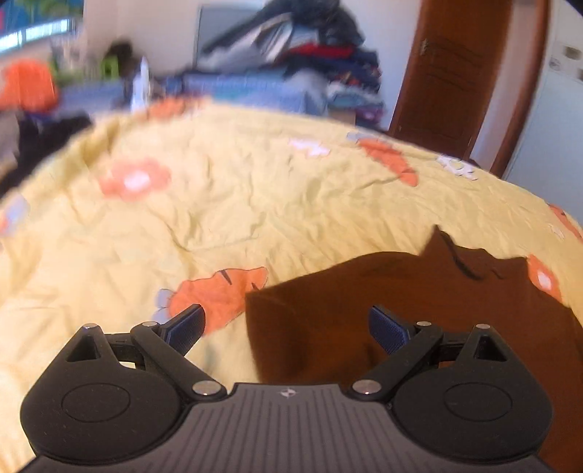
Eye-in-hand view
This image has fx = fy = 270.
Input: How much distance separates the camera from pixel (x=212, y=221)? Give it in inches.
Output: Approximately 10.1 inches
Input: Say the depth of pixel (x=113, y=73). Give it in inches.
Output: Approximately 62.8 inches
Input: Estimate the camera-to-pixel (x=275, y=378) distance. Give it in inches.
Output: Approximately 5.8 inches
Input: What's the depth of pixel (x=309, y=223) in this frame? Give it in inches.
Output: Approximately 10.7 inches
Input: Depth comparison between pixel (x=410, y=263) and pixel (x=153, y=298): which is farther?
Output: Pixel (x=410, y=263)
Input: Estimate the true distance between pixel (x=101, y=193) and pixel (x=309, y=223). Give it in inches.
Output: Approximately 9.6 inches
